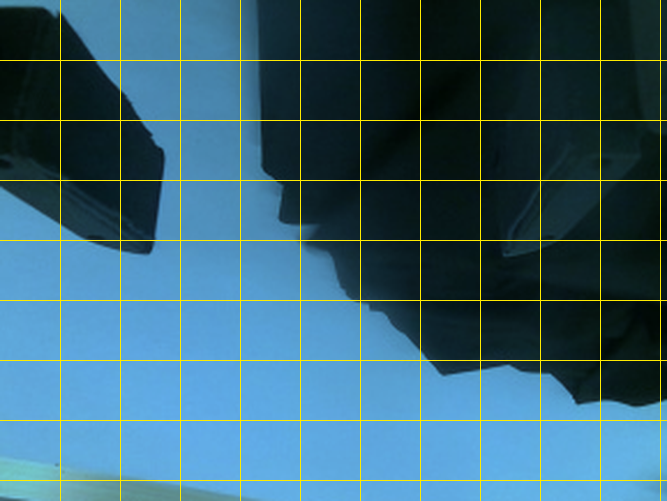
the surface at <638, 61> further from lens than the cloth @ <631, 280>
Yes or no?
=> No.
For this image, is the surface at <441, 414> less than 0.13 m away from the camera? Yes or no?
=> No.
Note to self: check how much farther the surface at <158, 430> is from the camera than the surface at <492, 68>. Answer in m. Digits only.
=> 0.129
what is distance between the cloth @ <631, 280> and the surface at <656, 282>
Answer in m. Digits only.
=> 0.011
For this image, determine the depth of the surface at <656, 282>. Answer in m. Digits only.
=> 0.202
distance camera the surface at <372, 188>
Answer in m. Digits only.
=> 0.178
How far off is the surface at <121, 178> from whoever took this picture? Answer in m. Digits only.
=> 0.088
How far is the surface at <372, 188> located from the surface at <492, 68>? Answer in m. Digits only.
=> 0.056
